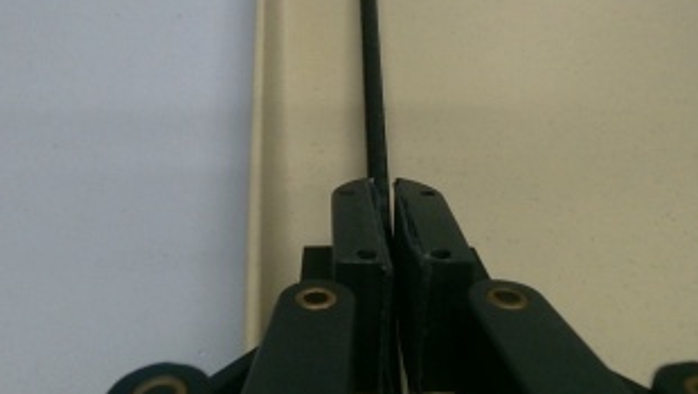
Prompt: I want to know how far the black chopstick at <372, 93> is from the camera.
Response: From where the picture was taken, the black chopstick at <372, 93> is about 14.3 cm away.

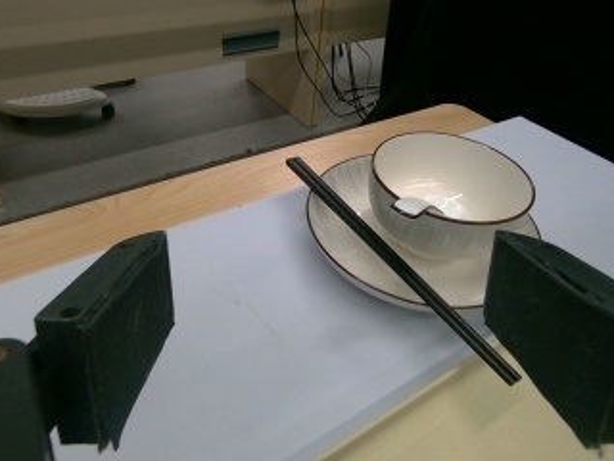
Prompt: I want to know how far the bowl at <455, 196> is from the camera.
Response: From where the picture was taken, the bowl at <455, 196> is about 34.5 cm away.

